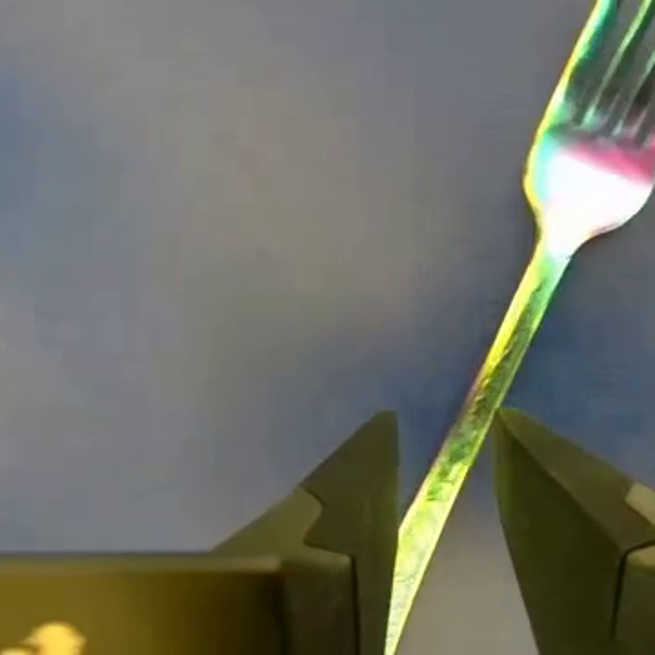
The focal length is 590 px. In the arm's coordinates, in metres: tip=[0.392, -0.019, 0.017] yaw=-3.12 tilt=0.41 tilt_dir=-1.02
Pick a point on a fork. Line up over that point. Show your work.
Fork: at (566, 201)
Spot straight below the gripper: (454, 422)
Offset right in the picture: about 0.023 m
Offset up in the picture: about 0.046 m
Picture right, in the arm's axes = (cos(yaw), sin(yaw)) = (cos(-3.12), sin(-3.12)) = (-1.000, -0.022)
Picture up, in the arm's axes = (-sin(yaw), cos(yaw)) = (0.022, -1.000)
Move = offset right * picture right + offset up * picture up = 0.023 * (-1.000, -0.022) + 0.046 * (0.022, -1.000) = (-0.022, -0.047) m
New position = tip + move = (0.392, -0.019) + (-0.022, -0.047) = (0.370, -0.066) m
Distance to move = sqrt((-0.022)^2 + (-0.047)^2) = 0.052 m
Lined up to begin with (within 0.02 m)? 0.052 >= 0.02, so no
